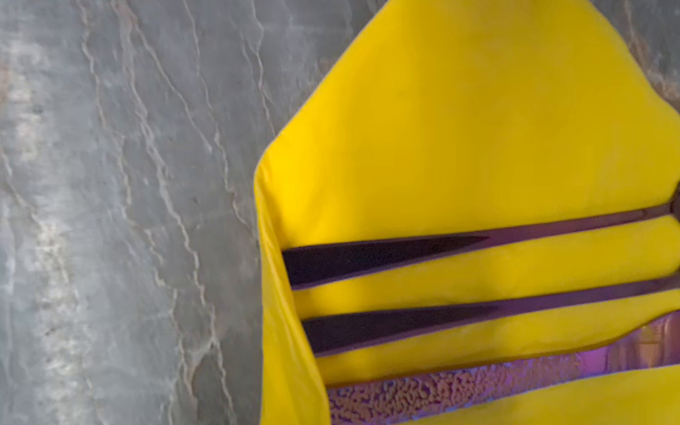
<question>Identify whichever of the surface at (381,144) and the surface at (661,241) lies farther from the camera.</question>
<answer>the surface at (661,241)</answer>
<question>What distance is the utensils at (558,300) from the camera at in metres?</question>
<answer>0.151 m</answer>
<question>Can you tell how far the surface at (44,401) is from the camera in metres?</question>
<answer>0.108 m</answer>
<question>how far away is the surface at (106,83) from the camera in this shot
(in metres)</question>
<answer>0.114 m</answer>
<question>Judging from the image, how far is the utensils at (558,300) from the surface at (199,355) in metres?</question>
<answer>0.123 m</answer>
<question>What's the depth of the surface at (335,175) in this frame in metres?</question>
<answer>0.129 m</answer>
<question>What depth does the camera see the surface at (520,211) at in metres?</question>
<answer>0.148 m</answer>
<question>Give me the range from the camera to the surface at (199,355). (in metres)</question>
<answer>0.120 m</answer>
